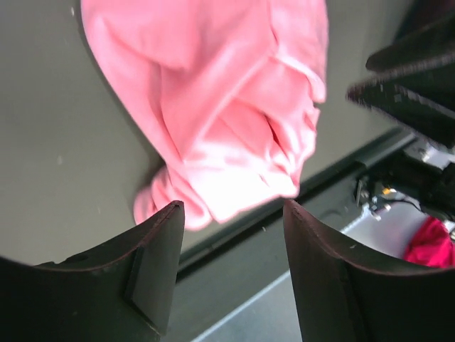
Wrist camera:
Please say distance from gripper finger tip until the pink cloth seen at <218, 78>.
It measures 0.086 m.
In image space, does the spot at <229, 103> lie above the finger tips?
Yes.
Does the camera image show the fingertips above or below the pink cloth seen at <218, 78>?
The fingertips appear below the pink cloth seen at <218, 78> in the camera image.
